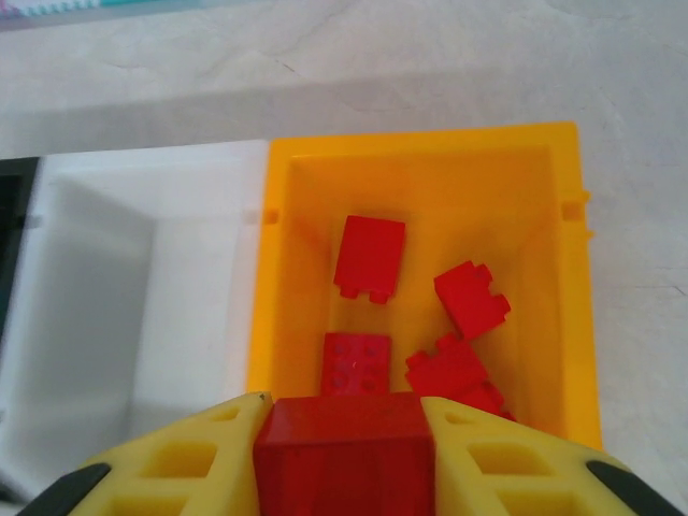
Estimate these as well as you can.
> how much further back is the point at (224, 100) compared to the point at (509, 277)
approx. 7.1 cm
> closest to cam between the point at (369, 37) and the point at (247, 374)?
the point at (247, 374)
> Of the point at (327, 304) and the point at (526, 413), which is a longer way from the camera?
the point at (327, 304)
